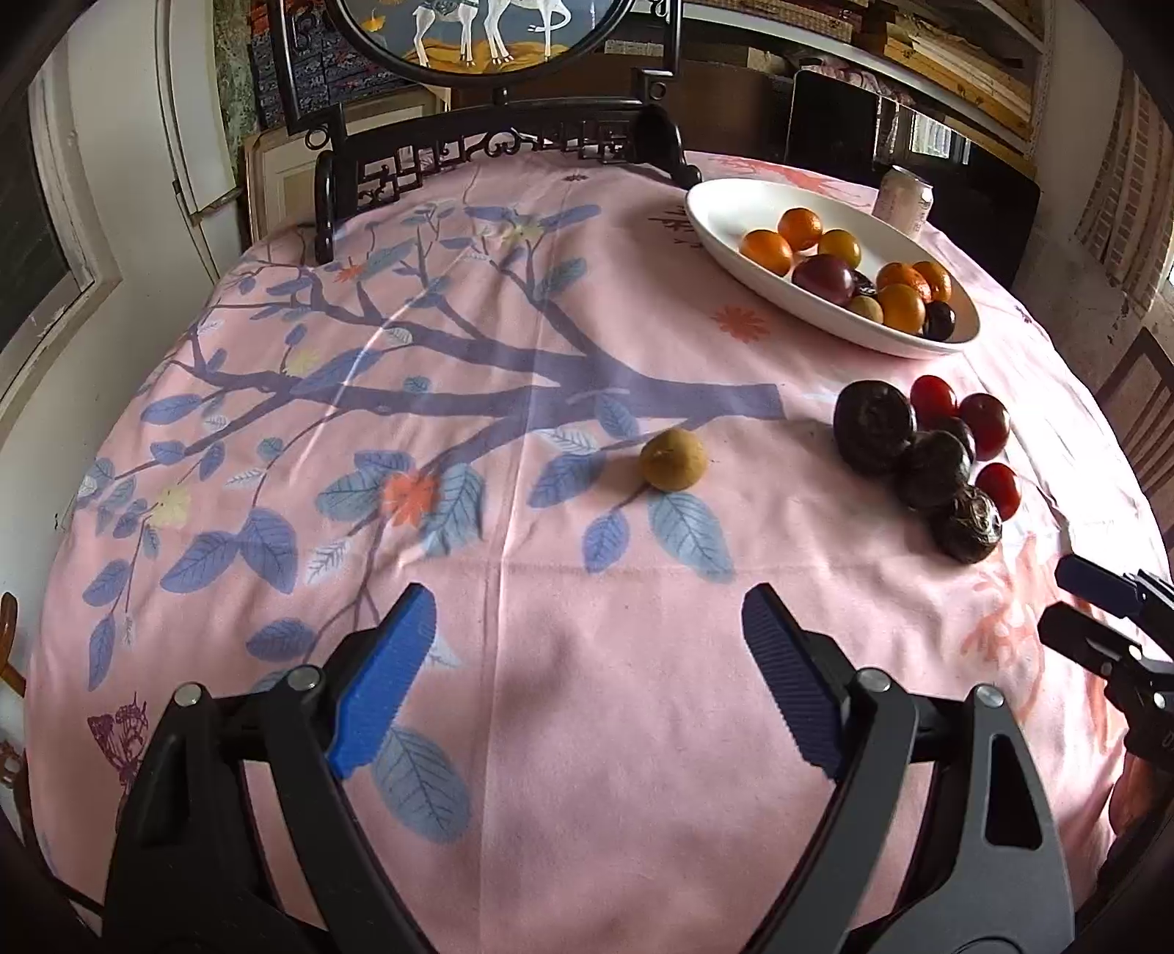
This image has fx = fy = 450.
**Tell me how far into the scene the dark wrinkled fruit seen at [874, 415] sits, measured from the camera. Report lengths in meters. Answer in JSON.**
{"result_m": 0.177}

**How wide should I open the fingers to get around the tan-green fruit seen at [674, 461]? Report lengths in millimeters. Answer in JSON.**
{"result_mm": 26}

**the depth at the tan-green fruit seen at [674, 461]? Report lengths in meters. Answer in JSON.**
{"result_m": 0.167}

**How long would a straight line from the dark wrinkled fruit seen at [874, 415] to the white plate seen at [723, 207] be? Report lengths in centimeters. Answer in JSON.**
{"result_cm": 24.6}

